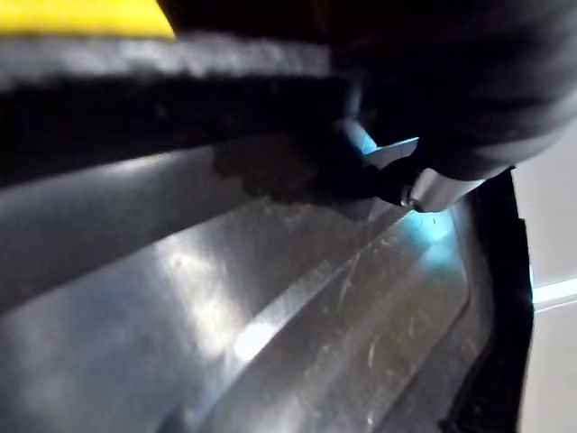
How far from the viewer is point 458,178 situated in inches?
2.97

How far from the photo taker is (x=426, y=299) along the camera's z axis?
14.2 centimetres

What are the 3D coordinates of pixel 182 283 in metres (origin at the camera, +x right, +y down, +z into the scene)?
(-0.031, 0.014, 0.077)

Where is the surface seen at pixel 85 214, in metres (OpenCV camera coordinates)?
(-0.048, -0.004, 0.064)

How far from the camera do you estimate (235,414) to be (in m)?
0.080

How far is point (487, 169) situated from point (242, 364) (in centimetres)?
8.5

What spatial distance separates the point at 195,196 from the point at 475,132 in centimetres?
7.0

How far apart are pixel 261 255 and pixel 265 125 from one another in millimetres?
41

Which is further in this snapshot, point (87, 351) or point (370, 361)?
point (370, 361)

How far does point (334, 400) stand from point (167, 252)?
0.077m

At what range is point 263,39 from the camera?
65 millimetres

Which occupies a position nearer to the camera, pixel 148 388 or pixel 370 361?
pixel 148 388

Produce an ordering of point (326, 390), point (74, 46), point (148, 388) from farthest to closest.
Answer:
point (326, 390), point (148, 388), point (74, 46)

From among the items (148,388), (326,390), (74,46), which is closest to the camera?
(74,46)

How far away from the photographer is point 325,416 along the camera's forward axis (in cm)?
10.2

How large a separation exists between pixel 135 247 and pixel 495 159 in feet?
0.300

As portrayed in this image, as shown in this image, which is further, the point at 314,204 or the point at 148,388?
the point at 314,204

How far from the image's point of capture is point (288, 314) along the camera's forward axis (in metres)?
0.093

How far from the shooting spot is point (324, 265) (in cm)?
10.5

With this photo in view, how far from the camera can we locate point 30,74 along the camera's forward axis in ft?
0.148

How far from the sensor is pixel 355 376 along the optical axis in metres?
0.108

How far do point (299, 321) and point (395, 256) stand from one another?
0.060m

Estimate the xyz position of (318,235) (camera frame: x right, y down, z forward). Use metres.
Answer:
(0.009, 0.001, 0.104)
